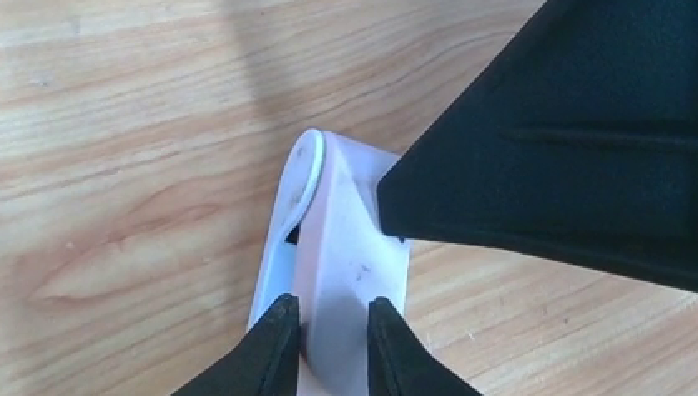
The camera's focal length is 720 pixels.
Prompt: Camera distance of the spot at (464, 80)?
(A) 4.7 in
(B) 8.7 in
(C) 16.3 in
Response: (B)

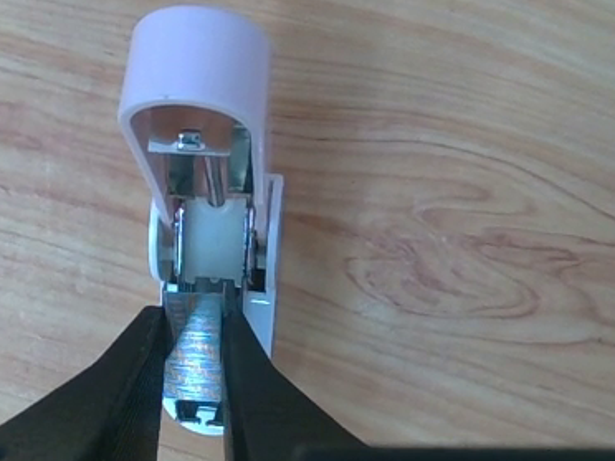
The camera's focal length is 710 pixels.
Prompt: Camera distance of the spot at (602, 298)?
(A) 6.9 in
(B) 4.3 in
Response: (A)

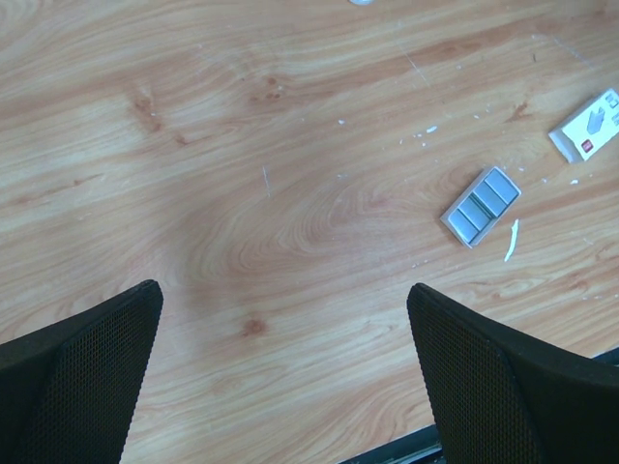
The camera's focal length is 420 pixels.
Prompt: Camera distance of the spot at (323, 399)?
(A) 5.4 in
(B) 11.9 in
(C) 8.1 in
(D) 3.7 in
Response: (B)

